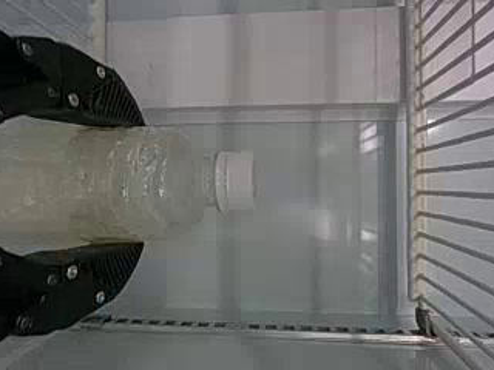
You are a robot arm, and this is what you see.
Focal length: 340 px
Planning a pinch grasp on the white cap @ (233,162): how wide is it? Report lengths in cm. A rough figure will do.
Something like 2 cm.
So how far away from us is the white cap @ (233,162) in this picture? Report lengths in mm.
Looks like 162 mm.
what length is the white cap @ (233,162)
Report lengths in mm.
Approximately 29 mm.
